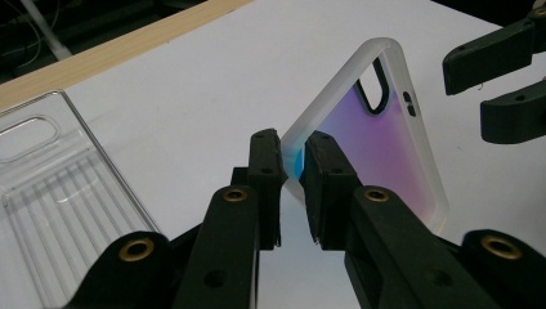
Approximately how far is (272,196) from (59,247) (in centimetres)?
23.0

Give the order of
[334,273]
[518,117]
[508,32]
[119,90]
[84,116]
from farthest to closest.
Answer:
1. [119,90]
2. [84,116]
3. [334,273]
4. [508,32]
5. [518,117]

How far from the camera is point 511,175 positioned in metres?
0.273

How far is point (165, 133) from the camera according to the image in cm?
29.7

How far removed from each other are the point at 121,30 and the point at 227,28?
140.8 cm

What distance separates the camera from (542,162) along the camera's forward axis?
0.926 ft

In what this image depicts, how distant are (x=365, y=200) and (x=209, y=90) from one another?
0.298 meters

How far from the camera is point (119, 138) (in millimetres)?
291

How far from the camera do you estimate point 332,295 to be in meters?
0.207

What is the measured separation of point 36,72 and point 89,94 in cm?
12.9

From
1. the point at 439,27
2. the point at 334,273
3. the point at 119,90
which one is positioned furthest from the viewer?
the point at 439,27

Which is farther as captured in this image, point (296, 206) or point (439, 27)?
point (439, 27)

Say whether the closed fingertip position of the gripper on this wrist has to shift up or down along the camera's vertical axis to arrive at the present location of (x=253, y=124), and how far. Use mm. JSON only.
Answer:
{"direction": "up", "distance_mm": 39}

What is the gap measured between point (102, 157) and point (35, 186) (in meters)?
0.060

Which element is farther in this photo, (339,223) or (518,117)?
(518,117)

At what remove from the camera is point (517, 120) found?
110mm

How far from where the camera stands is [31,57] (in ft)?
4.454

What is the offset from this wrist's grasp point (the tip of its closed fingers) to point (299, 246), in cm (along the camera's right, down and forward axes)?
(1.2, 6.9, 11.6)

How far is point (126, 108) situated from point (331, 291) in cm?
28.3

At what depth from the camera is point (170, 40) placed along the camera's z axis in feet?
1.306

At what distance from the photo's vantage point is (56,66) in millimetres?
392

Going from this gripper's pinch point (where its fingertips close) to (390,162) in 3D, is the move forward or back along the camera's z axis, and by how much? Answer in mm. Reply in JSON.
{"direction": "forward", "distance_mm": 20}

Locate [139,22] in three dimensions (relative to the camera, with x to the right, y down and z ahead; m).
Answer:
(-0.743, -0.741, 1.560)

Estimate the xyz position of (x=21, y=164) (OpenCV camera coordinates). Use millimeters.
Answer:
(-241, 10, 266)

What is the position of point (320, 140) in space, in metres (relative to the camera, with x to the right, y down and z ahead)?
(0.016, -0.004, 0.092)

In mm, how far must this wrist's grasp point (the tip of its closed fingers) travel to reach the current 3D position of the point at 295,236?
137
